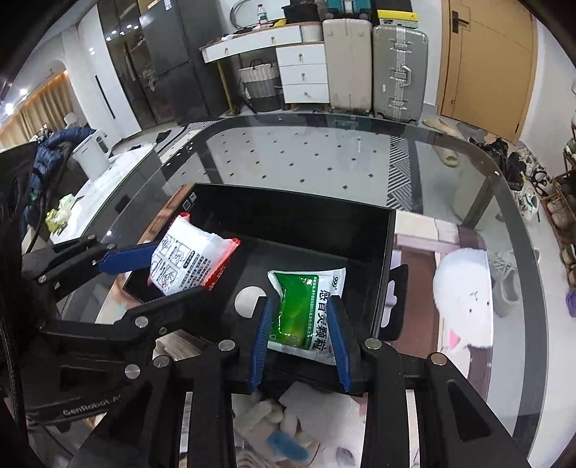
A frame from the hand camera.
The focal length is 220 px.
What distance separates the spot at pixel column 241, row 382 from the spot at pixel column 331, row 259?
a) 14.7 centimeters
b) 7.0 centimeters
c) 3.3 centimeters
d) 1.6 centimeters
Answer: a)
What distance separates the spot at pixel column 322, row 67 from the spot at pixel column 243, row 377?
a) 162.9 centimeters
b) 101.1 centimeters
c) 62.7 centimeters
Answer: a)
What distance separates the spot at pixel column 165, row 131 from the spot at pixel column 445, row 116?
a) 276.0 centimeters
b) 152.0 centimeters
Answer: a)
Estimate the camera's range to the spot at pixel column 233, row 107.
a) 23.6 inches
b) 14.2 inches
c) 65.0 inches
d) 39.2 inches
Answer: c)
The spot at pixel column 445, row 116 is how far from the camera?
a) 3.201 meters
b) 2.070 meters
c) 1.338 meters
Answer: c)
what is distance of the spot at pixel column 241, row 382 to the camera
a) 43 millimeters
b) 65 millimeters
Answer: b)
